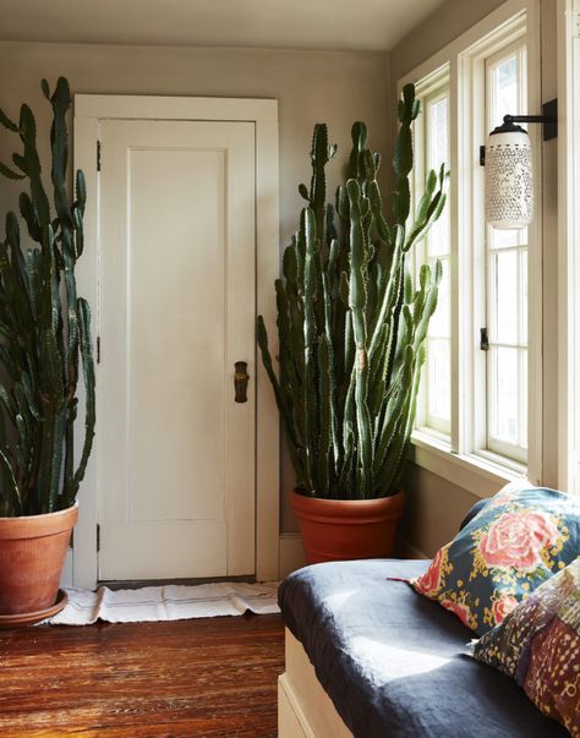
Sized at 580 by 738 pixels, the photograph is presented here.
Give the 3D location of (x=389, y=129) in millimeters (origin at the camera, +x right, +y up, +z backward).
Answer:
(495, 1190, -4430)

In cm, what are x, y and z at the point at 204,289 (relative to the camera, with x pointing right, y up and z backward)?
(-41, 39, -434)

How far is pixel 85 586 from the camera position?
4.27 m

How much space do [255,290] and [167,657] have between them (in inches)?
69.9

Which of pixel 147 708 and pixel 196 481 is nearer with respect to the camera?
pixel 147 708

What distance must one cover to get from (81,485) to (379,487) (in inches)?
56.2

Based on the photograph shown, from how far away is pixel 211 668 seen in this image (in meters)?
3.34

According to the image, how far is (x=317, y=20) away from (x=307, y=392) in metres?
1.63

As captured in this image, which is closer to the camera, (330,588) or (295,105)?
(330,588)

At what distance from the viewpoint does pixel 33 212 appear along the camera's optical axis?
3.93m

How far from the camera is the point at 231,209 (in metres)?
4.33

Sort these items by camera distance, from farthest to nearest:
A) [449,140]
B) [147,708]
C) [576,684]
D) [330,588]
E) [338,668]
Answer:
[449,140] > [147,708] > [330,588] > [338,668] > [576,684]

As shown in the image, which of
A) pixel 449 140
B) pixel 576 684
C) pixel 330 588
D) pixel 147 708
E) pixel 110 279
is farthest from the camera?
pixel 110 279

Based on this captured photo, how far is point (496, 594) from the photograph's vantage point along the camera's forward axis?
2027 mm

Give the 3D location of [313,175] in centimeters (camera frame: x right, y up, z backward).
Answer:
(11, 88, -408)

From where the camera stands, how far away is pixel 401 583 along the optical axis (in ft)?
8.02

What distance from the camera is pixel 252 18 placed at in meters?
3.87

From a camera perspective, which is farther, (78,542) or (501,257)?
(78,542)

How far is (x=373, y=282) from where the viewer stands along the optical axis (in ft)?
12.8

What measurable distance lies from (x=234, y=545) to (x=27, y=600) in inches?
41.0

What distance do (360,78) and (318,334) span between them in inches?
53.9

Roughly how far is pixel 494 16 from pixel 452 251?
0.88 m

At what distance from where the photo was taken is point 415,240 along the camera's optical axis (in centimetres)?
389
